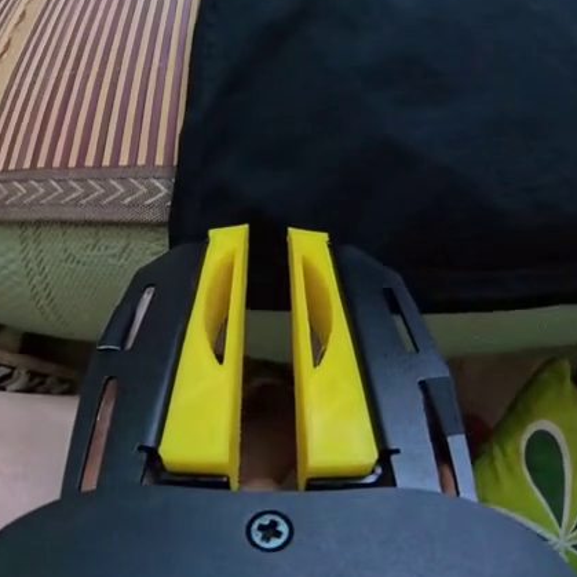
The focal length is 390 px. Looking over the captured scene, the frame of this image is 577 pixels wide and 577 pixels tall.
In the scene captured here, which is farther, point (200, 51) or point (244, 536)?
point (200, 51)

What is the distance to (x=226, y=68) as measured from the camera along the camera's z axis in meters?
0.257

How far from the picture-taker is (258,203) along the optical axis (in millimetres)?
249

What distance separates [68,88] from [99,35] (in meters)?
0.064

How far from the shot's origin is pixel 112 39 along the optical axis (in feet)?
0.879

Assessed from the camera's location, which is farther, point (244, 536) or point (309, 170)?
point (309, 170)

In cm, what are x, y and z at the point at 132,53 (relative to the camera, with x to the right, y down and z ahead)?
(-12.9, -19.3, 26.6)

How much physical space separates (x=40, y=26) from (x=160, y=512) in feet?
1.384

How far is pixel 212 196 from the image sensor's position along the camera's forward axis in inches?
9.71

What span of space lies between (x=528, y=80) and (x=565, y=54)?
74 mm

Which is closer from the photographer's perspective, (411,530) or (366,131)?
(411,530)

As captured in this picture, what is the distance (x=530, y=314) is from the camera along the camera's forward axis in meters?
0.299

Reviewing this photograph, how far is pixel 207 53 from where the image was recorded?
0.259m

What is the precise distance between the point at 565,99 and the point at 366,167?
8.22 inches

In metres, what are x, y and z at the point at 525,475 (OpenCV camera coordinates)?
(0.267, 0.218, 0.371)

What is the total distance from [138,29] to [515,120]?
1.077 feet

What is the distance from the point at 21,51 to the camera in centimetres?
26.4

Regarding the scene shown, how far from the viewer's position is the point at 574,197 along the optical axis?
0.851ft

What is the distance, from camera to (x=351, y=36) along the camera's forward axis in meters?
0.263

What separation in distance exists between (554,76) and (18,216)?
461 mm

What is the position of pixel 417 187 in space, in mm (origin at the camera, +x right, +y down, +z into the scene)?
(91, -67, 255)
